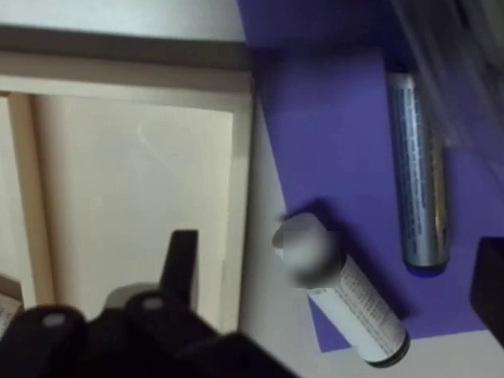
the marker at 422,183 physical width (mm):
19
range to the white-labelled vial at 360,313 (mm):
241
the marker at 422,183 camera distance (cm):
22
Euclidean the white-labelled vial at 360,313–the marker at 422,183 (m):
0.06
